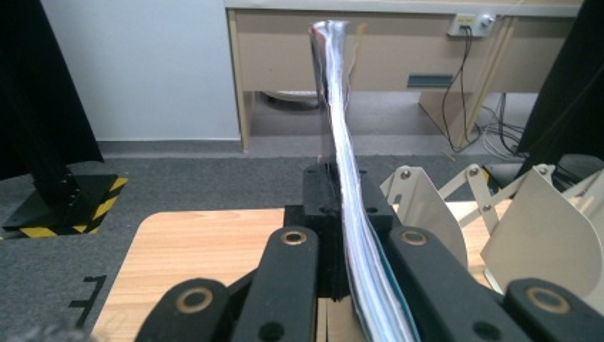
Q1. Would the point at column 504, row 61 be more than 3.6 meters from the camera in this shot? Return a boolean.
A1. false

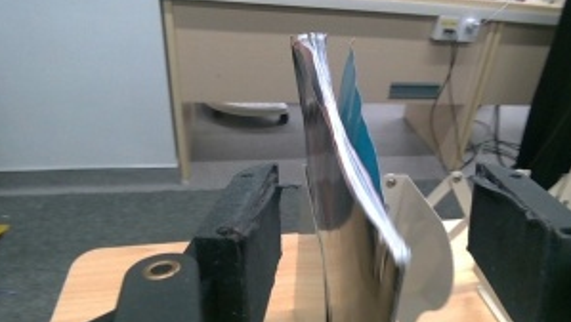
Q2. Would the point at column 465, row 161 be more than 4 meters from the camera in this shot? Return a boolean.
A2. false

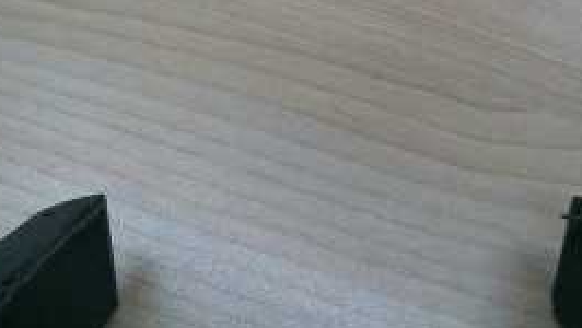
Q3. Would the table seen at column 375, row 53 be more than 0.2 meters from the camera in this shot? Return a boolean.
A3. false

